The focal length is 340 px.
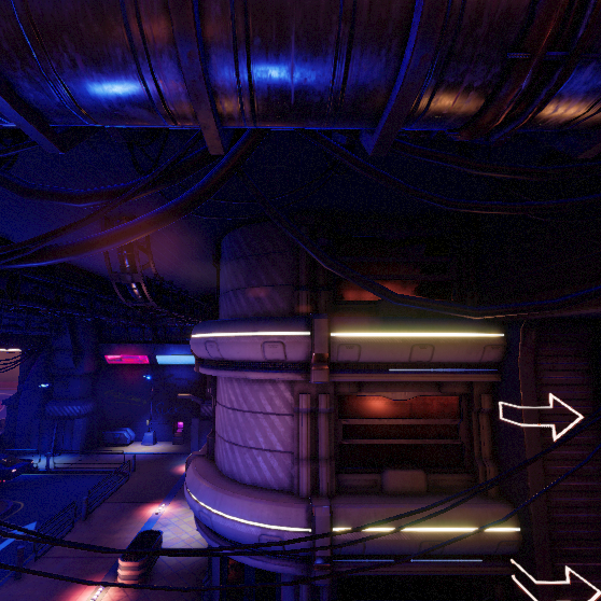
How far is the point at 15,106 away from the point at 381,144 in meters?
2.97

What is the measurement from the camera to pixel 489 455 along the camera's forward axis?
9.54 metres

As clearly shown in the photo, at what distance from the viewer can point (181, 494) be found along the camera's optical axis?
19.8 m

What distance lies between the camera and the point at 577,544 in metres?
8.44

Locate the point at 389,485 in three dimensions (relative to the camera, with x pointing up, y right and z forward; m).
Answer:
(-4.95, 2.35, 9.34)

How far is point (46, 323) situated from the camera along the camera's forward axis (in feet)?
81.8

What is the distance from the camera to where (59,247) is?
340cm

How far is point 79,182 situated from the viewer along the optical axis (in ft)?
27.8

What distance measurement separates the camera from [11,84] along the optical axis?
253 cm

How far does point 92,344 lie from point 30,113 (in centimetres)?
3162

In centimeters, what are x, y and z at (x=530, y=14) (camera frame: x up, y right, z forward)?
(190, 152, 238)

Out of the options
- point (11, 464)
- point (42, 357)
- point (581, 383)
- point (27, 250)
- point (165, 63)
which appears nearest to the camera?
point (165, 63)

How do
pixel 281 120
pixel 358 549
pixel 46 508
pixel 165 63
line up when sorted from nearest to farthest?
pixel 165 63, pixel 281 120, pixel 358 549, pixel 46 508

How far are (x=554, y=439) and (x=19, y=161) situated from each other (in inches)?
549

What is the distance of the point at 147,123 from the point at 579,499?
1167cm

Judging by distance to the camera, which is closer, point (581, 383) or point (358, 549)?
point (358, 549)

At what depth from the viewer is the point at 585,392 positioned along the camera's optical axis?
8.96 meters

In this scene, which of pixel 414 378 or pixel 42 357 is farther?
pixel 42 357

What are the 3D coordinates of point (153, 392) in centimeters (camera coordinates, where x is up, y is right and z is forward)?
(-855, -1369, 3127)

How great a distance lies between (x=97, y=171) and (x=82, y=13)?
678 cm

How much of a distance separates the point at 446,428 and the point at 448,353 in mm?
2434

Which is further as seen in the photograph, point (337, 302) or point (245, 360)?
point (337, 302)

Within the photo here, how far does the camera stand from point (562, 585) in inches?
326
